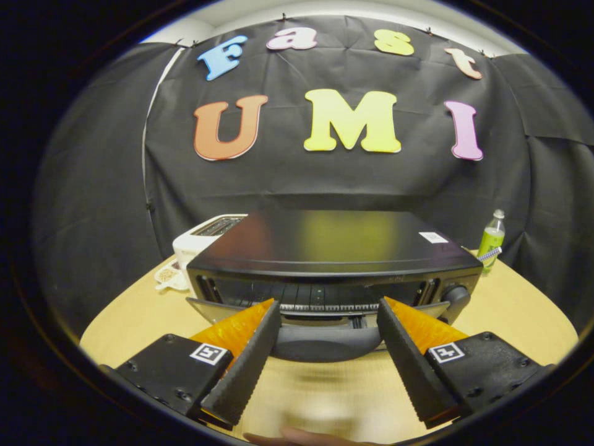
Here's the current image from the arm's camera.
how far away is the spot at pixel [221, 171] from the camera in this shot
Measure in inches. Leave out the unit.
26.9
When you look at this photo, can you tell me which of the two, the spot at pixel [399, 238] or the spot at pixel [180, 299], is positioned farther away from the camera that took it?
spot at pixel [180, 299]
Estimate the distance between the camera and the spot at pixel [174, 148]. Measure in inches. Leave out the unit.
27.0
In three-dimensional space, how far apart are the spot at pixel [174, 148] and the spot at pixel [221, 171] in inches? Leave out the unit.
11.4
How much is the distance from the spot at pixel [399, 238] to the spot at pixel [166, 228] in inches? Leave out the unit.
34.6
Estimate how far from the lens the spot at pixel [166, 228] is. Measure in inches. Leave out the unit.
29.6
